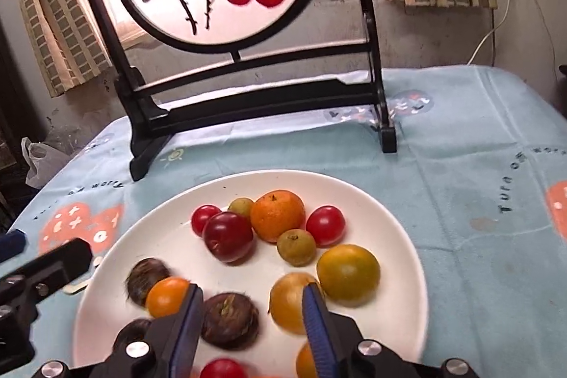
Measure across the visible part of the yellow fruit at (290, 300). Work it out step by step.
Real span ≈ 3.6 cm
Opposite edges: (284, 330), (296, 272)
Apparent span = √((296 − 284)² + (330 − 272)²) = 59 px
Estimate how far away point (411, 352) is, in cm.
13.1
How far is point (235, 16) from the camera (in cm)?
30.6
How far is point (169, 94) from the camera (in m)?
1.067
